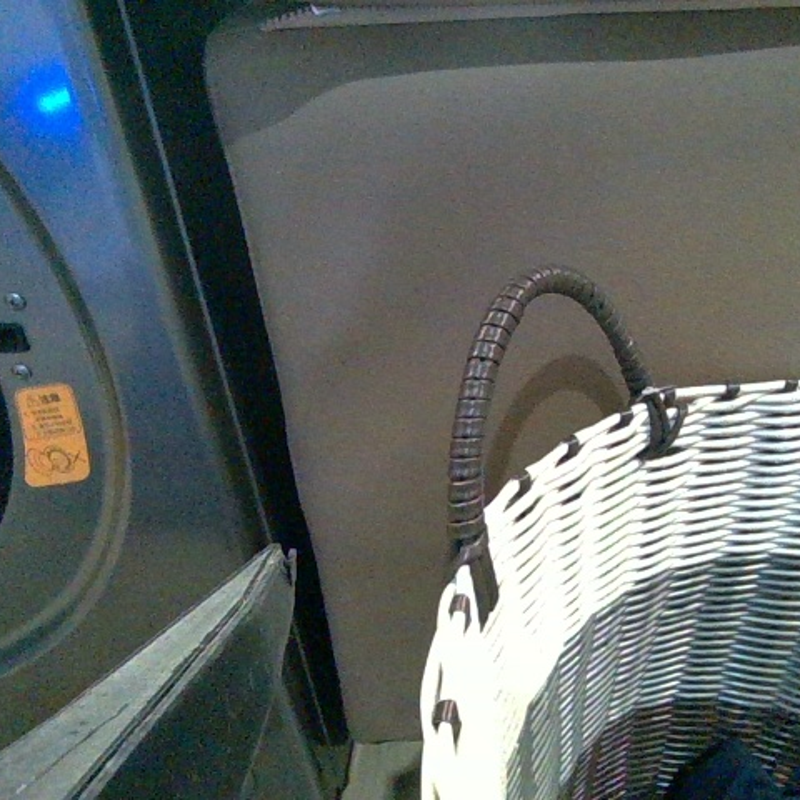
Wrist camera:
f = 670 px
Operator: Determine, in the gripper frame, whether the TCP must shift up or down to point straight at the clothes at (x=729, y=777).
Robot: down
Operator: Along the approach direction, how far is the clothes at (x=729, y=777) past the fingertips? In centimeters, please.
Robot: 18.2
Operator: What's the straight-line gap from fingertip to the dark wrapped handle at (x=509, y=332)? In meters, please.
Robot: 0.148
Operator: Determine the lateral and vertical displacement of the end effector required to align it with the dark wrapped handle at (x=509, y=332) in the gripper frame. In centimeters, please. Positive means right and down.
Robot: -0.3, 2.7
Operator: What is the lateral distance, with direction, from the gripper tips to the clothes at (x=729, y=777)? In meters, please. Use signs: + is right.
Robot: 0.149
